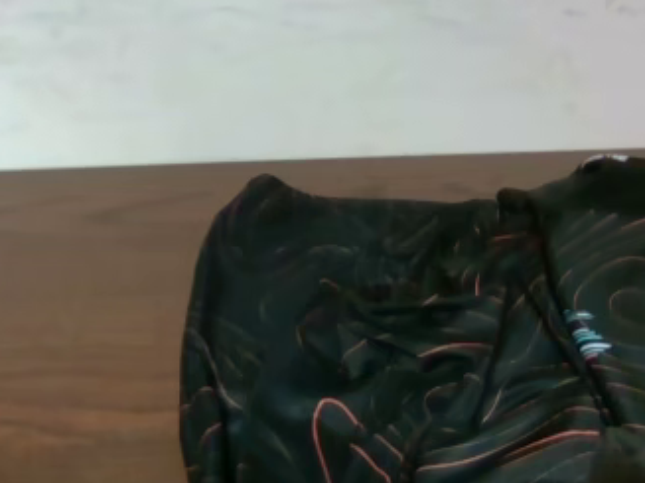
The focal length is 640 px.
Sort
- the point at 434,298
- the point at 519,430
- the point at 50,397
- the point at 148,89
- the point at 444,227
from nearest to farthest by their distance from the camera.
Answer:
the point at 519,430, the point at 50,397, the point at 434,298, the point at 444,227, the point at 148,89

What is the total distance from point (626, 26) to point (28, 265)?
538 mm

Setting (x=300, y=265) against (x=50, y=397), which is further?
(x=300, y=265)

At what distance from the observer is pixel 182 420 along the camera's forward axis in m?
0.320

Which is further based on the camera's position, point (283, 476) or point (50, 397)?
point (50, 397)

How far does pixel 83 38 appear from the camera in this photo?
0.539m

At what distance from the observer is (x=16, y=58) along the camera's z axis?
1.777 ft

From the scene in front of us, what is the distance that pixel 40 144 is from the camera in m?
0.582

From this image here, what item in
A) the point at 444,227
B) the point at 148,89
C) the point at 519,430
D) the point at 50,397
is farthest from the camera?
the point at 148,89

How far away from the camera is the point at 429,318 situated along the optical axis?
383mm

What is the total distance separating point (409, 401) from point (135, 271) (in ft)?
0.721

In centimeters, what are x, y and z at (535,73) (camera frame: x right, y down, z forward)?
(19.1, -15.1, 59.7)

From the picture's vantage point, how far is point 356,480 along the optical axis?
0.280 meters

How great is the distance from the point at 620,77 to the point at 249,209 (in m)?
0.370

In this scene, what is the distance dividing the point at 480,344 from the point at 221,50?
13.65 inches

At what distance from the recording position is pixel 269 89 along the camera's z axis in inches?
22.79

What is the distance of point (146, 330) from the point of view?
38.6cm

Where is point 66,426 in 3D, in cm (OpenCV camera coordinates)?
(-13.2, 9.6, 31.7)

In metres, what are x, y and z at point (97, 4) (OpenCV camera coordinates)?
(-0.190, -0.200, 0.527)

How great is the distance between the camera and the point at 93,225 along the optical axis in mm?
499

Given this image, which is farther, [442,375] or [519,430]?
[442,375]

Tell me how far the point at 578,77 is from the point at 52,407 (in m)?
0.522

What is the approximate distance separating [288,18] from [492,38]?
0.589ft
